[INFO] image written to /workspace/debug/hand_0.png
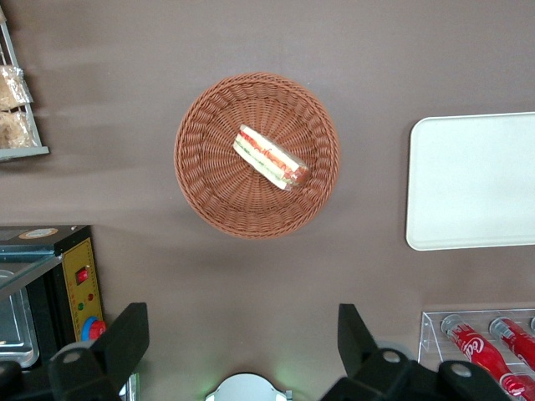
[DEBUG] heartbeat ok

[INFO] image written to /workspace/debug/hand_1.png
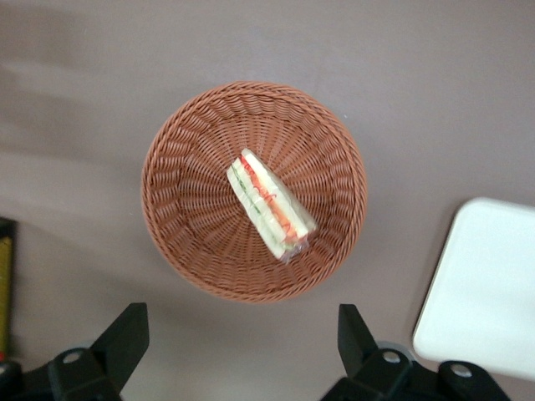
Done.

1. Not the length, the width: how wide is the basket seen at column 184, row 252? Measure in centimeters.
It measures about 29.0 cm.
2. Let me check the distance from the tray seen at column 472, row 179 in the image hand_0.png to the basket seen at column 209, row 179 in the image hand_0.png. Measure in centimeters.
Best guess: 51.6 cm.
